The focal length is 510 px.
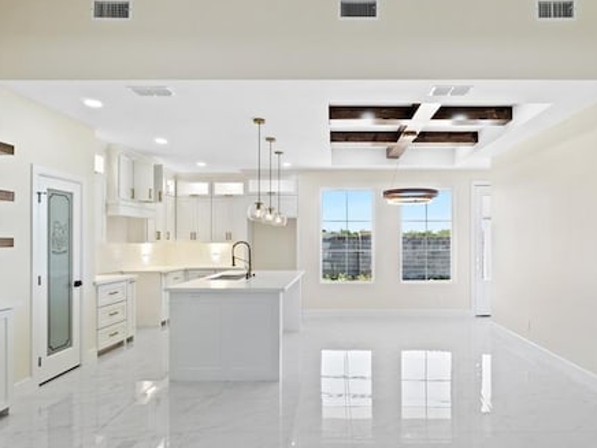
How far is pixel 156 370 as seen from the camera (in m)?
5.33

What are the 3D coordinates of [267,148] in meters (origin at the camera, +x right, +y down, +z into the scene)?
(-0.42, -1.03, 7.04)

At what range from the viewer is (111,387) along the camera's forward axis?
4746 millimetres

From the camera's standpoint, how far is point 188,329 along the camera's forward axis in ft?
16.2

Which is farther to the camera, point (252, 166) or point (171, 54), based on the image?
point (252, 166)

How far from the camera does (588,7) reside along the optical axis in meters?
3.92

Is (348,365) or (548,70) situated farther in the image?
(348,365)

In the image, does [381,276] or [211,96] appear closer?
[211,96]

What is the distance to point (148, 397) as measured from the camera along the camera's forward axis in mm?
4394

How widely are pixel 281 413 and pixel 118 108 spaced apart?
10.5 ft

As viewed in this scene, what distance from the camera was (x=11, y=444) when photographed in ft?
11.3

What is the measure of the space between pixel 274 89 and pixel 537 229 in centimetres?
357

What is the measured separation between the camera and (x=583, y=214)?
4762 millimetres

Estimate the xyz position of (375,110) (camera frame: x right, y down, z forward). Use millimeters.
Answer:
(901, -1313, 5877)

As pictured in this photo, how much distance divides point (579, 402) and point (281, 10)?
4.04 m

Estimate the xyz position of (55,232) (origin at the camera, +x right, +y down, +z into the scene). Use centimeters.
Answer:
(-240, 8, 514)

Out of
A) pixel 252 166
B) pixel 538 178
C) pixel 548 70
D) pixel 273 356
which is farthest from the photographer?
pixel 252 166

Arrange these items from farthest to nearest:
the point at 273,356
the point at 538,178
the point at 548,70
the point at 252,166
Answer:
the point at 252,166 > the point at 538,178 > the point at 273,356 > the point at 548,70

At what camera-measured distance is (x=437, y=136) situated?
7305 millimetres

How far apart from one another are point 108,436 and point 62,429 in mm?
418

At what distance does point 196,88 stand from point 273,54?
0.72m

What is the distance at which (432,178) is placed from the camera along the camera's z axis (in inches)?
355

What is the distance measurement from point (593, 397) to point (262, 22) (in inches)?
165
